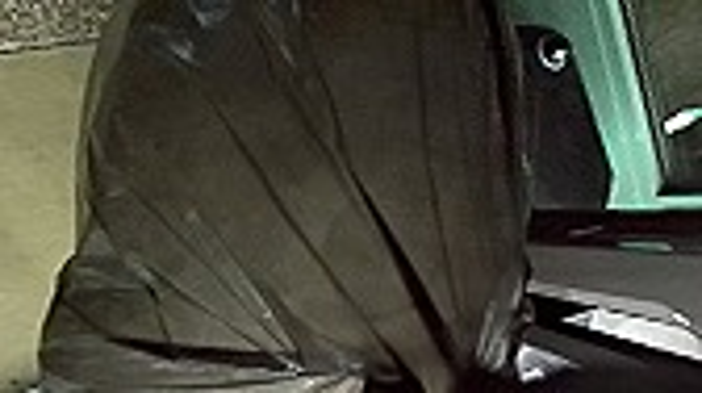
farther target (the point at (x=6, y=261), the point at (x=353, y=357)) - The point at (x=6, y=261).
farther one between the point at (x=591, y=198) and the point at (x=595, y=60) - The point at (x=595, y=60).
measured depth of the point at (x=27, y=43) - 61 centimeters.
the point at (x=31, y=177) depth estimate - 62 centimeters.
camera range to the point at (x=10, y=98) - 61 centimeters.
the point at (x=595, y=60) to the point at (x=31, y=177) straight line - 100 centimeters.
